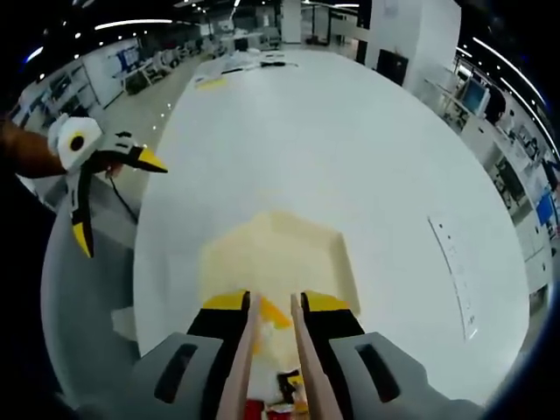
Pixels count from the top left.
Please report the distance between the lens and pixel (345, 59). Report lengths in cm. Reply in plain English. Pixel (345, 59) sits 100.1 cm from the camera.
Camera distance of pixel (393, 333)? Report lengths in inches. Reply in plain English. Pixel (393, 333) sits 7.5 in from the camera.
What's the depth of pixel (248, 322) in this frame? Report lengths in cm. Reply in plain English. From the viewpoint of this photo, pixel (248, 322) is 7.4 cm away.
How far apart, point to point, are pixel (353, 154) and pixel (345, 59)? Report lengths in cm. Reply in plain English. Pixel (345, 59) lies at a distance from pixel (353, 154) of about 126.5 cm.
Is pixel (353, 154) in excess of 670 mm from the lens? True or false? false
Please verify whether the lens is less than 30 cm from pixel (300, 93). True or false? false
